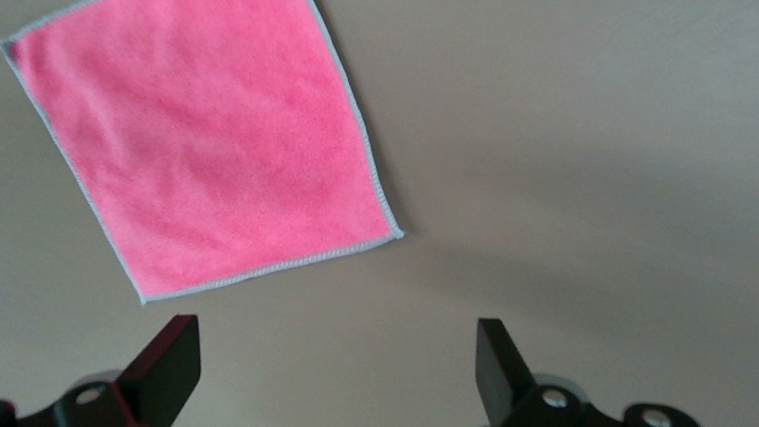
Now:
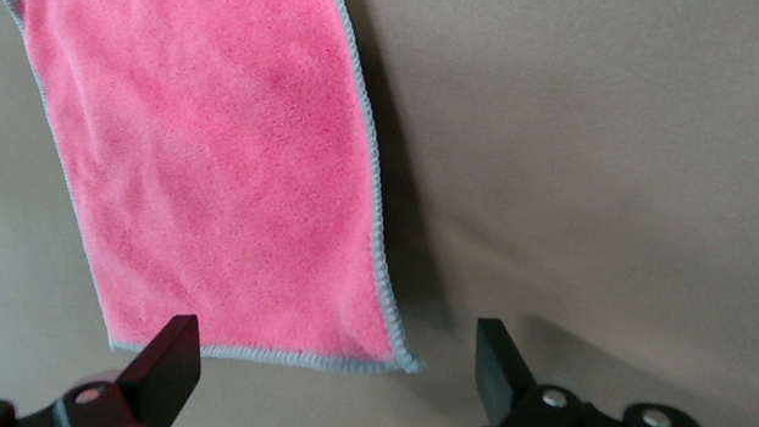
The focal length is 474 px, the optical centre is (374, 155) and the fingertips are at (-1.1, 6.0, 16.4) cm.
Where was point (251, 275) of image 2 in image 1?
[276, 219]
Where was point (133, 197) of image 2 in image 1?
[165, 188]
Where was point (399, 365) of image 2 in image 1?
[394, 236]
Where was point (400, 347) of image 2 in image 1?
[395, 226]
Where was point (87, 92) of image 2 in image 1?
[115, 117]
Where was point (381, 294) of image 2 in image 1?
[382, 204]
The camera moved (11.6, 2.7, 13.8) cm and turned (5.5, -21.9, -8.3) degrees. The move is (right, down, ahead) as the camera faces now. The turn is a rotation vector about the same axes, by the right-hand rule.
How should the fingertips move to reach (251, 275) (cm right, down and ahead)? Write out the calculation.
Same point in image 1: (276, 219)
Lens distortion: small
Without the rotation = (276, 219) rotated by (-5.5, 21.9, 8.3) degrees = (447, 264)
Parallax in x = 447 - 251 = 196 px
Pixels from centre = 447 - 374 = 73 px
Depth = (focal length * move right - pixels from centre * move ahead) / parallax = (474 * 11.6 - 73 * 13.8) / 196 = (5498.4 - 1007.4) / 196 = 4491 / 196 = 22.9 cm
Right of the camera = (x - centre x) * depth / focal length = (251 - 374) * 22.9 / 474 = -5.9 cm
Down from the camera = (y - centre y) * depth / focal length = (275 - 155) * 22.9 / 474 = 5.8 cm
Offset = (right, down, depth) - fingertips = (-5.9, 5.8, 22.9) - (-1.1, 6.0, 16.4) = (-4.8, -0.2, 6.5) cm
Is that point where the fingertips would close? no
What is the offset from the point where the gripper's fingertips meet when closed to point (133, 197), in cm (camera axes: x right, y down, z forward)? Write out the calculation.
Same point in image 1: (165, 188)
Lens distortion: small
Without the rotation = (165, 188) rotated by (-5.5, 21.9, 8.3) degrees = (352, 214)
Parallax in x = 352 - 133 = 219 px
Pixels from centre = 352 - 374 = -22 px
Depth = (focal length * move right - pixels from centre * move ahead) / parallax = (474 * 11.6 - (-22) * 13.8) / 219 = (5498.4 - (-303.6)) / 219 = 5802 / 219 = 26.5 cm
Right of the camera = (x - centre x) * depth / focal length = (133 - 374) * 26.5 / 474 = -13.5 cm
Down from the camera = (y - centre y) * depth / focal length = (197 - 155) * 26.5 / 474 = 2.3 cm
Offset = (right, down, depth) - fingertips = (-13.5, 2.3, 26.5) - (-1.1, 6.0, 16.4) = (-12.4, -3.7, 10.1) cm
Is that point where the fingertips would close? no
